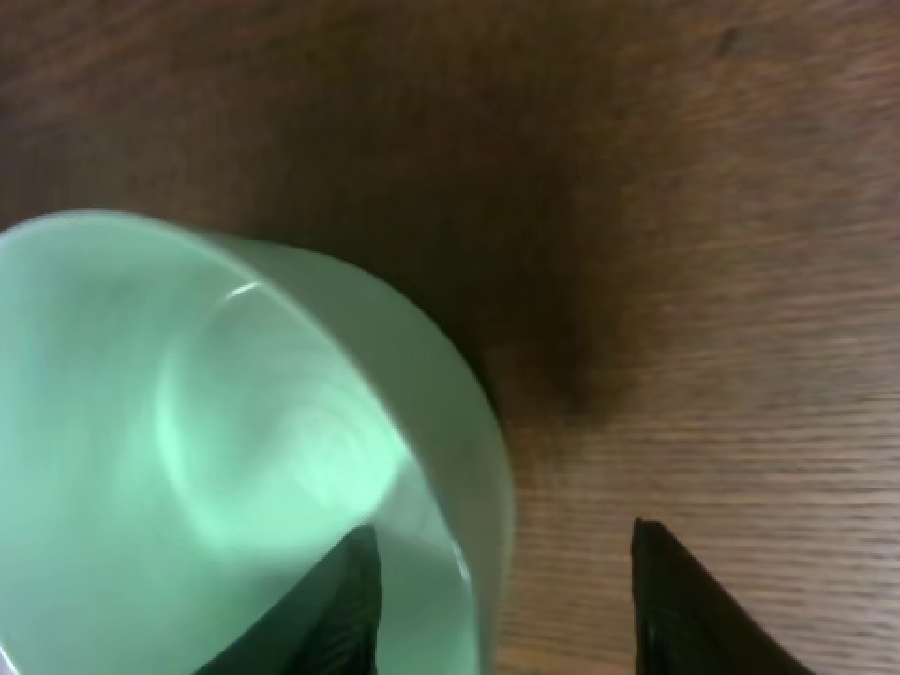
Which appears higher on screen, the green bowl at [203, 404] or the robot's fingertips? The green bowl at [203, 404] is higher in the image.
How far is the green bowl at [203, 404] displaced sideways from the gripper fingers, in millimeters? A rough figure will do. 69mm left, roughly.
